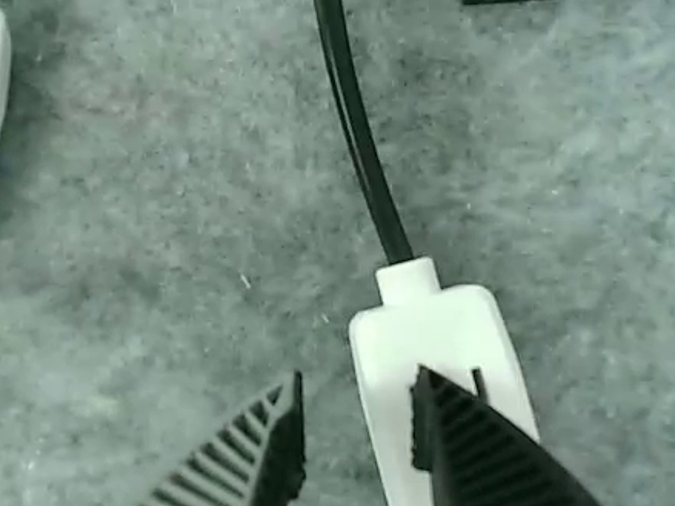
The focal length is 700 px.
[request] How long would a straight line from the white outlet socket at (435,348) to point (640,412) be (mm)?
[reply] ~59 mm.
[request] I want to know how far the white outlet socket at (435,348) is from the camera. Answer in mm.
[reply] ~129 mm.
[request] What depth would a depth sensor at the camera report for point (672,411) (mm)?
[reply] ~155 mm.
